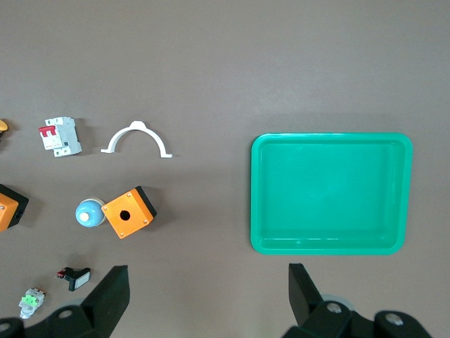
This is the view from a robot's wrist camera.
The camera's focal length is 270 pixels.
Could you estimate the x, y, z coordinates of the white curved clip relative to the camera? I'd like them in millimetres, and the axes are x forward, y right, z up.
(569, -189, 94)

